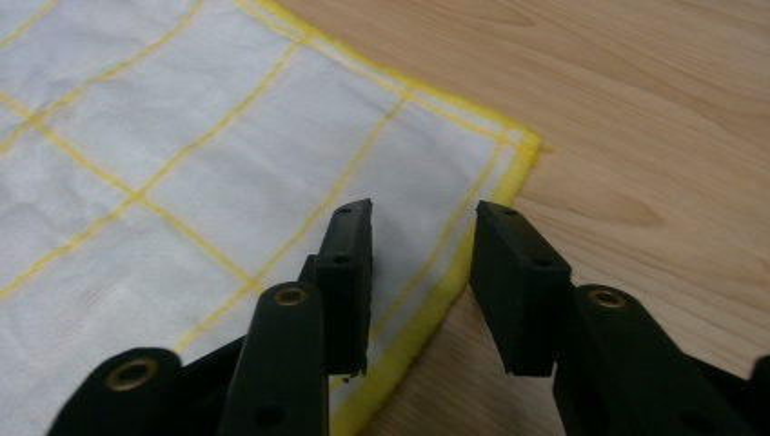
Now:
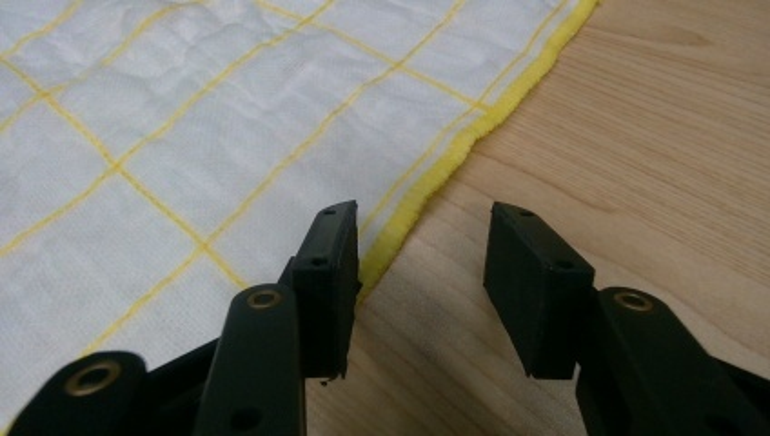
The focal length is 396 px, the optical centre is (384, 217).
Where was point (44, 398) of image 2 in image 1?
on the gripper
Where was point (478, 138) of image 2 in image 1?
[366, 415]
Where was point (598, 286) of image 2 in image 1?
on the gripper
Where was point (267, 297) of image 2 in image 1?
on the gripper
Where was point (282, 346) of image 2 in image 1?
on the gripper
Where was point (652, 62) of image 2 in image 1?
[599, 258]
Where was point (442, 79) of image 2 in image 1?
hidden
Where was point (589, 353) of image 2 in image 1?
on the gripper
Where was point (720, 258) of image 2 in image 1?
out of view
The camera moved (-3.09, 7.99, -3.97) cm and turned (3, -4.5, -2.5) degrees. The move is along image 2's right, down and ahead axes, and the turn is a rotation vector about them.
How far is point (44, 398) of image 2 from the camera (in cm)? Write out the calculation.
Same point in image 1: it moves with the camera, so can't triangulate
Estimated depth ≈ 5.1 cm
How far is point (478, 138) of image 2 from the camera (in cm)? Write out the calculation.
Same point in image 1: (366, 415)
Lens distortion: small
Corrected for the turn = (366, 415) rotated by (-3, 4.5, 2.5) degrees = (388, 441)
Parallax in y = 441 - 138 = 303 px
Pixels from centre = 441 - 217 = 224 px
Depth = (focal length * move down - pixels from centre * move ahead) / parallax = (396 * 7.99 - 224 * (-3.97)) / 303 = (3164.04 - (-889.28)) / 303 = 4053.32 / 303 = 13.4 cm
